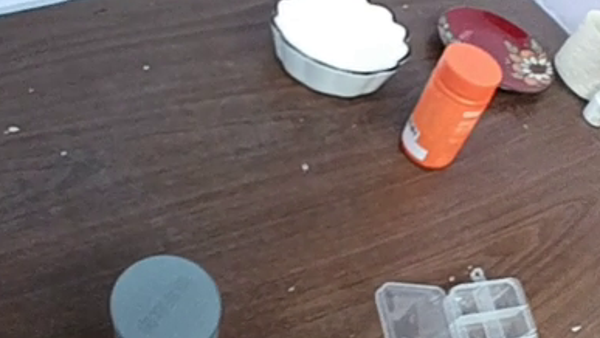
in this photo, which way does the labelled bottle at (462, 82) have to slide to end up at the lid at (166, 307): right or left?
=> left
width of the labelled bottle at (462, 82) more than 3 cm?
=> Yep
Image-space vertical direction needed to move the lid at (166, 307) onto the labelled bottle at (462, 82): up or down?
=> up
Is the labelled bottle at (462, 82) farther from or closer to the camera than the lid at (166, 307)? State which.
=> farther
